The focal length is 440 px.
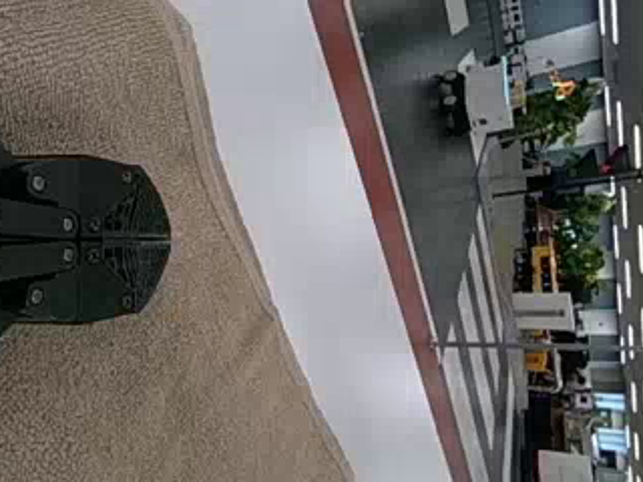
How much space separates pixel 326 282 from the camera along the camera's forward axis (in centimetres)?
39.6

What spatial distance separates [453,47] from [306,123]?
641.3cm

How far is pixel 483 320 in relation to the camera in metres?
5.538

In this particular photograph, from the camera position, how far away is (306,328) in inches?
14.08

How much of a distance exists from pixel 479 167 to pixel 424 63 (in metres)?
2.598

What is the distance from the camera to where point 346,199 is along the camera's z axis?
44.8 centimetres

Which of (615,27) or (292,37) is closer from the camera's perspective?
(292,37)

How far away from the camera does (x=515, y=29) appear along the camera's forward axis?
12.588 metres

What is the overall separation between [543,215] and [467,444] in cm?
946.8

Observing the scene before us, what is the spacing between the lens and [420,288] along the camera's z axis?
3455mm

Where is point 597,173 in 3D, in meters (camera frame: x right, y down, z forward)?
(3.720, -0.908, 5.864)

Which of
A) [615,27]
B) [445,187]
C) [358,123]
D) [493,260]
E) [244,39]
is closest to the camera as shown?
[244,39]

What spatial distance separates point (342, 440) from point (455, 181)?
5.052 metres

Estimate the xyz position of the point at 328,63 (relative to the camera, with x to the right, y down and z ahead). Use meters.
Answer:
(0.037, -0.976, 2.378)

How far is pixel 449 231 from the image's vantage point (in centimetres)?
456.3

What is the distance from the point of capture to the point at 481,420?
4.906 m

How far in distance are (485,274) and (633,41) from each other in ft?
21.403

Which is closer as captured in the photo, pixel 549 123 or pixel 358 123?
pixel 358 123

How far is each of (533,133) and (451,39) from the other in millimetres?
3071

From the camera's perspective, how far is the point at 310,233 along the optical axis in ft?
1.240

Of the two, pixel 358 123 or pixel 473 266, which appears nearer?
pixel 358 123

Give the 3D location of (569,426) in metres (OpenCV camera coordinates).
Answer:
(4.904, 3.680, 8.609)

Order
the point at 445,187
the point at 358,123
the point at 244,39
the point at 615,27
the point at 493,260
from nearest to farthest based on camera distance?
the point at 244,39, the point at 358,123, the point at 445,187, the point at 493,260, the point at 615,27
